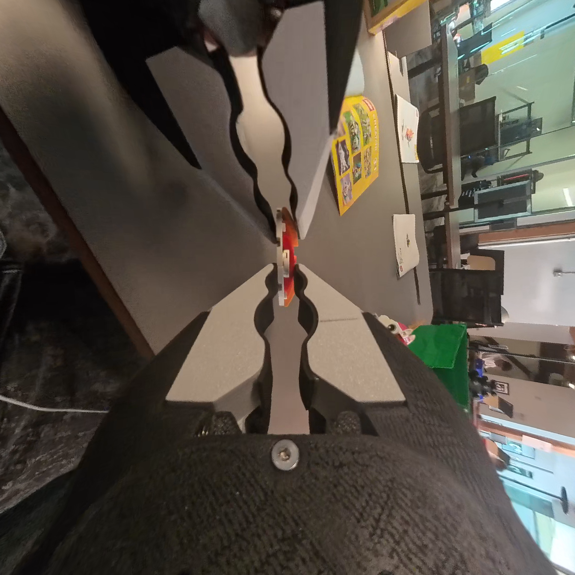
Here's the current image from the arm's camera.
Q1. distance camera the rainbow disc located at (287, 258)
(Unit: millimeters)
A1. 132mm.

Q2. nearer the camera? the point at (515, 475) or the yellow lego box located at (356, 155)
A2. The yellow lego box located at (356, 155).

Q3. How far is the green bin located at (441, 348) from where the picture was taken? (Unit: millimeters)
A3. 431mm.

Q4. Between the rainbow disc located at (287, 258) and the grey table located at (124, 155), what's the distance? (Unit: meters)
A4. 0.101m.

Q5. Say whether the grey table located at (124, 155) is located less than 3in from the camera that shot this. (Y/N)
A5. N.

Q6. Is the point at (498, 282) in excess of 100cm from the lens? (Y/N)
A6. Y.

